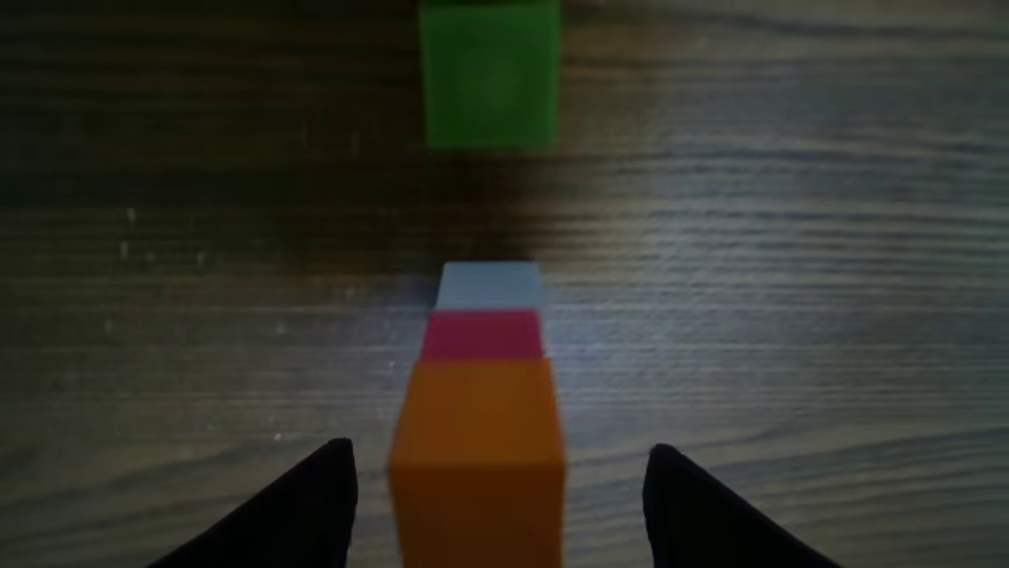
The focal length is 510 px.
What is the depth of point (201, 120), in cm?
12.4
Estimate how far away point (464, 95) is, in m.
0.098
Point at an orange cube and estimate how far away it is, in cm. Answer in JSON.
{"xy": [478, 448], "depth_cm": 7.6}
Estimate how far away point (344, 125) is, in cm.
12.6
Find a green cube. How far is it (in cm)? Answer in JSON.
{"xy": [492, 44], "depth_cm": 9.5}
